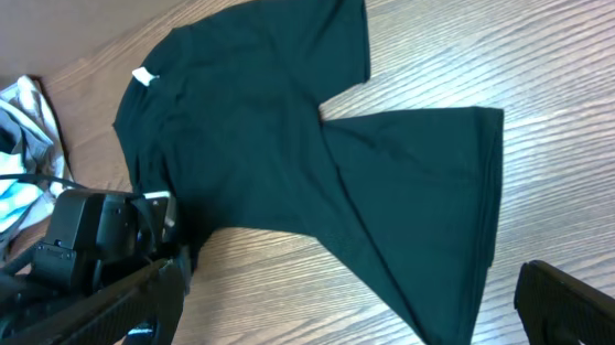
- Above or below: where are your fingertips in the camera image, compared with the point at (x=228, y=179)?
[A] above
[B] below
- B
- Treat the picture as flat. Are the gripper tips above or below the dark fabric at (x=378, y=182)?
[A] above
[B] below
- B
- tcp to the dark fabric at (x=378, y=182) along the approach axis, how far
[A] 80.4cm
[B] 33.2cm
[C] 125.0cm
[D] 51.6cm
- B
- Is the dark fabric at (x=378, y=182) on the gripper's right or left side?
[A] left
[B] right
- B
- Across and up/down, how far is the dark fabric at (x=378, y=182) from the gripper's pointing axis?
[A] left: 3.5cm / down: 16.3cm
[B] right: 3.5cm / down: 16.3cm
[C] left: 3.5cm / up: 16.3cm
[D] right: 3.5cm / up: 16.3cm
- B
